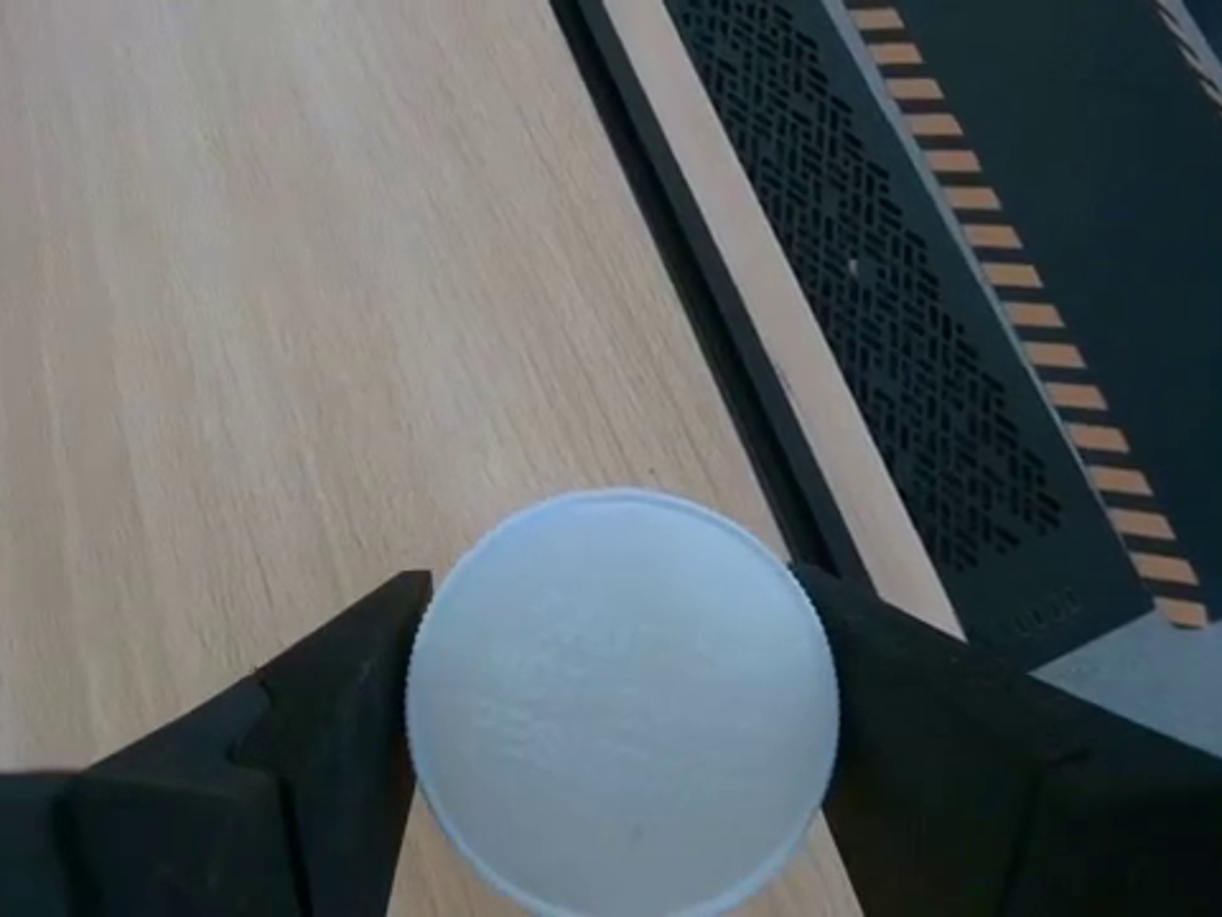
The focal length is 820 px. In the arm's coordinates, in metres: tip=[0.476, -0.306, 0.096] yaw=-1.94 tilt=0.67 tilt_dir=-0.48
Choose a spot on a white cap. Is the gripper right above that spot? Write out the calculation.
White cap: pixel (622, 709)
Where the gripper would land: (604, 601)
Gap right in the image ≈ -0.003 m
Gap up in the image ≈ -0.014 m
Image right, in the arm's axes = (cos(yaw), sin(yaw)) = (cos(-1.94), sin(-1.94)) = (-0.361, -0.933)
Image up, in the arm's axes = (-sin(yaw), cos(yaw)) = (0.933, -0.361)
Move = gap right × image right + gap up × image up = -0.003 × (-0.361, -0.933) + (-0.014) × (0.933, -0.361) = (-0.012, 0.008) m
New position = tip + move = (0.476, -0.306) + (-0.012, 0.008) = (0.464, -0.298) m
Distance to move = √((-0.012)² + 0.008²) = 0.014 m
Lined up (within 0.02 m)? 0.014 < 0.02, so yes
